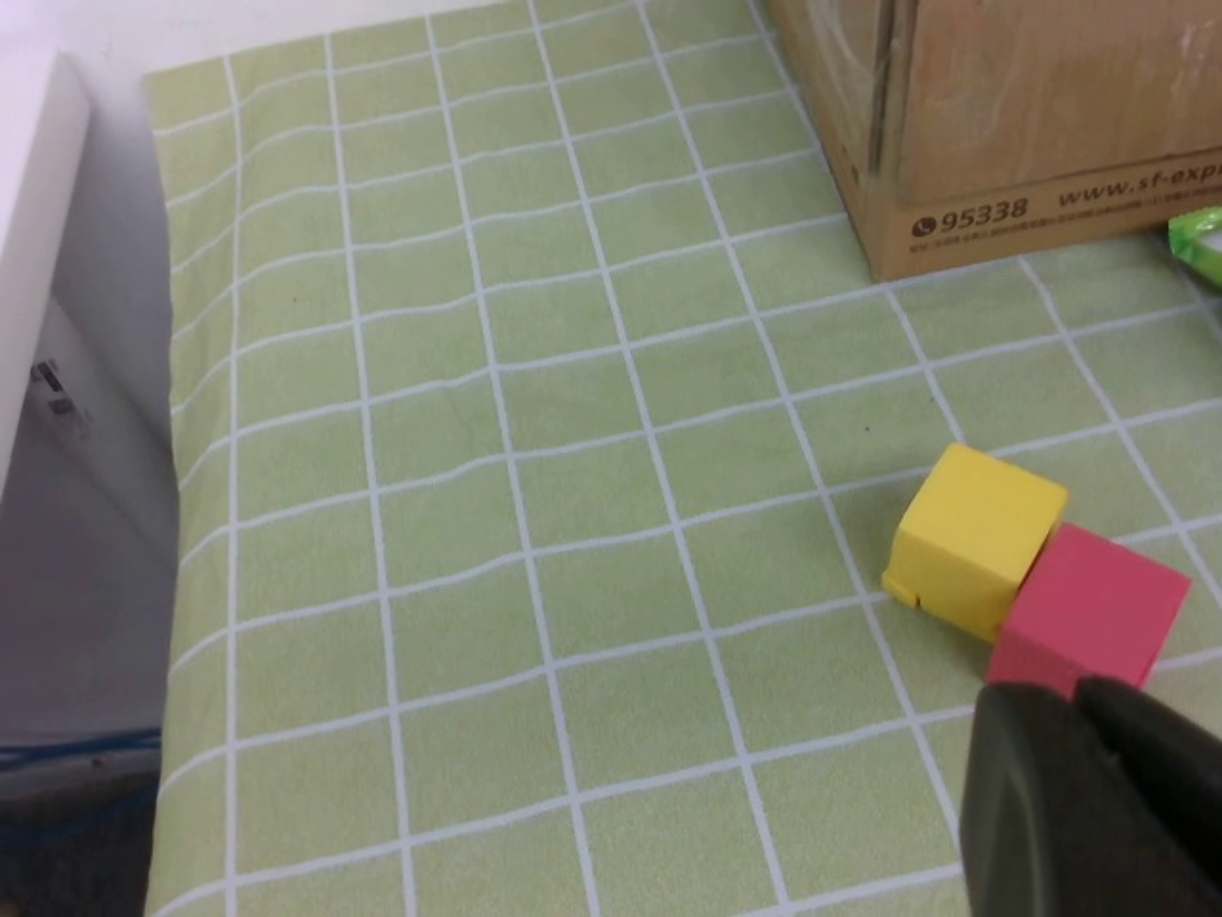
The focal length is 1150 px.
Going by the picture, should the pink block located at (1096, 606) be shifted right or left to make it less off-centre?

left

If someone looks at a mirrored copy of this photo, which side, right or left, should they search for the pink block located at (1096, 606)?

left

